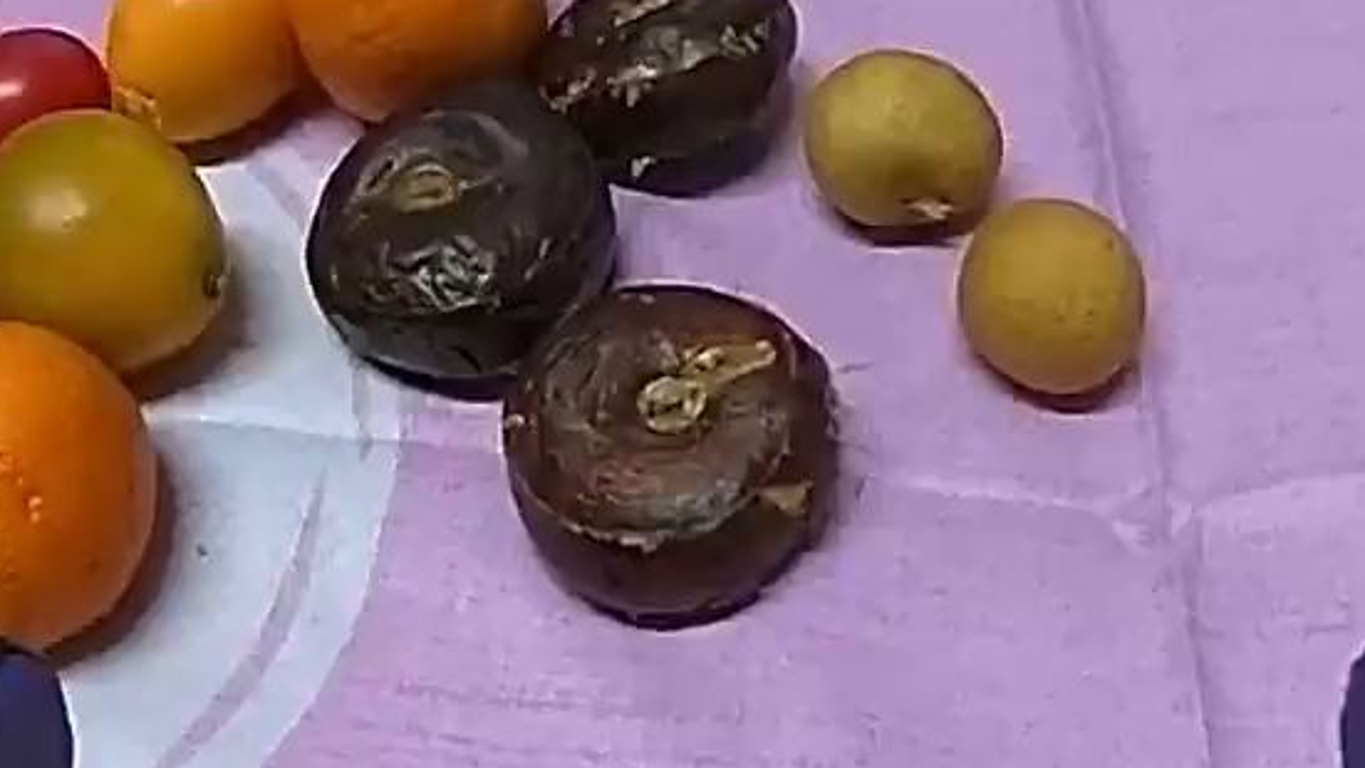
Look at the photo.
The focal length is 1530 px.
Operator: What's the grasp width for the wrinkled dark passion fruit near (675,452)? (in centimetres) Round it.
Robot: 4 centimetres.
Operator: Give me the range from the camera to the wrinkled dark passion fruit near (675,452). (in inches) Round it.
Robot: 7 inches.
